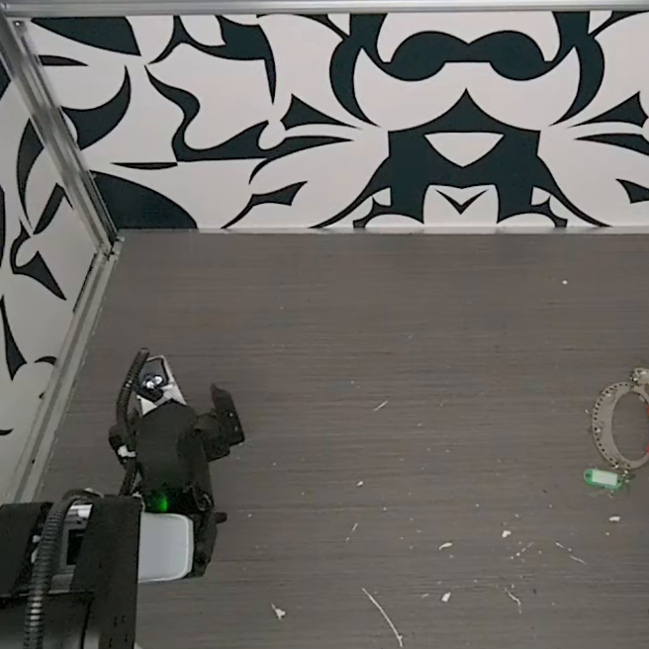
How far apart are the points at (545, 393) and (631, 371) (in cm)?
12.7
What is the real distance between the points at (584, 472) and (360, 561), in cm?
30.1
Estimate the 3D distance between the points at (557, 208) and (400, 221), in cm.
26.5
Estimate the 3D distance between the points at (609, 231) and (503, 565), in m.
0.608
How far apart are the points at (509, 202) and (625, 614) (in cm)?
65.9
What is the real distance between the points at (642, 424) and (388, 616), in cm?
41.5
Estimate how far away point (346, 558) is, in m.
0.895
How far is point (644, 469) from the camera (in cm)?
95.7
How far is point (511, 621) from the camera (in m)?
0.848
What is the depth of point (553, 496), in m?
0.947
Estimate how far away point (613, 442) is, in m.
0.985
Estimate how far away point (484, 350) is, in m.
1.082
